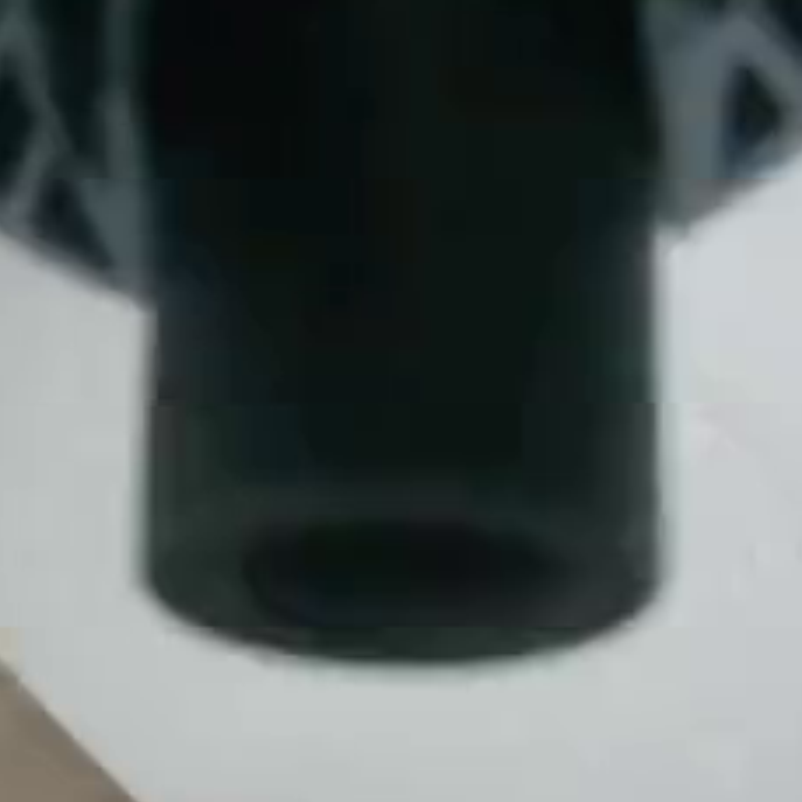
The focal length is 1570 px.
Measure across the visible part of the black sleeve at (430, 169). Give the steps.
Physical span ≈ 2.1 cm
Opposite edges: (148, 169), (663, 169)
Span in the image = 663 − 148 = 515 px
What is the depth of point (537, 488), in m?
0.058
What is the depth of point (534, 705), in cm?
31.1
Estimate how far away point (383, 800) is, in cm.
30.0
